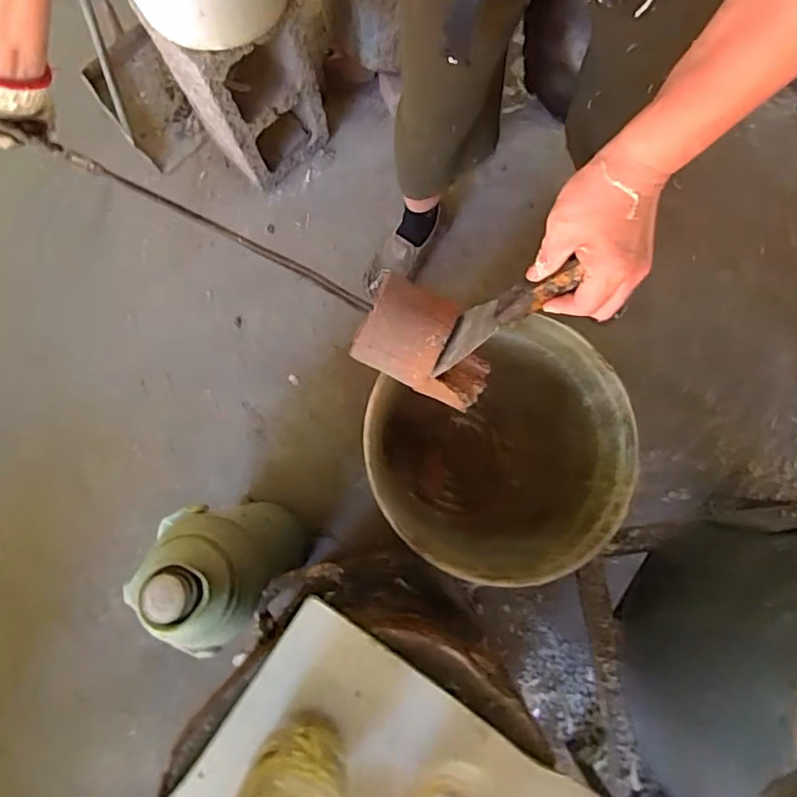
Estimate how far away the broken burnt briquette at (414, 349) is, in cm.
54.9
